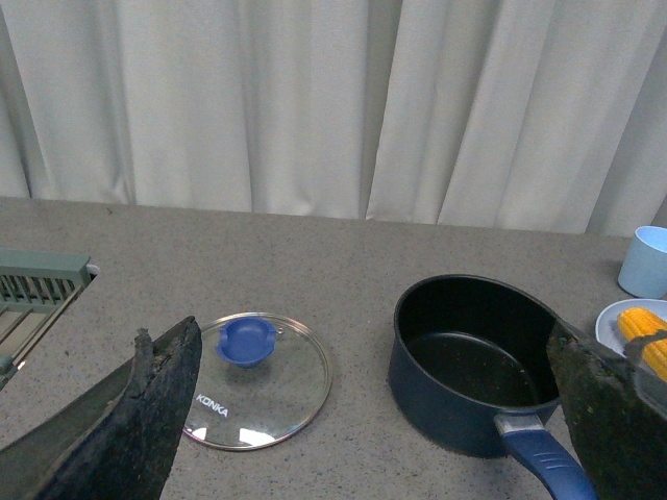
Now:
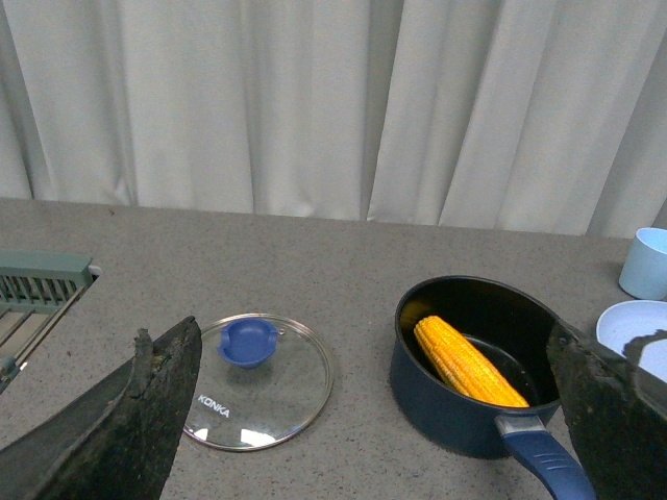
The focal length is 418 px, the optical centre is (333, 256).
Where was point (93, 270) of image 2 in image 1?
[91, 269]
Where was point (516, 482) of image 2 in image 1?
[515, 481]
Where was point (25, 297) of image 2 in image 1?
[23, 296]
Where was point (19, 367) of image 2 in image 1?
[16, 366]
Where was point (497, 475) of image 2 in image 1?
[496, 474]
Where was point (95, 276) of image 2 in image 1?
[93, 275]
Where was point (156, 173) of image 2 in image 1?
[155, 172]
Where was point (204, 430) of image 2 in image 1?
[203, 430]
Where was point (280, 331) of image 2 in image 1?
[279, 330]
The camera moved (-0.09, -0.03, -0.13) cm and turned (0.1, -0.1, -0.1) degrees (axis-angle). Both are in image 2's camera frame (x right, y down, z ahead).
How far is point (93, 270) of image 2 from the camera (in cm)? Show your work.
In image 1: (91, 269)
Lens distortion: small
Corrected for the turn = (91, 269) rotated by (-0.1, 0.1, 0.1) degrees = (92, 269)
Disparity in x = 92 - 93 = -1 px, too small to triangulate
Depth by eye: about 57.9 cm
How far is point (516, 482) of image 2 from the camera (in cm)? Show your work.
In image 1: (515, 481)
Lens distortion: small
Corrected for the turn = (515, 481) rotated by (-0.1, 0.1, 0.1) degrees = (516, 482)
Disparity in x = 516 - 516 = 0 px, too small to triangulate
Depth by eye: about 35.5 cm
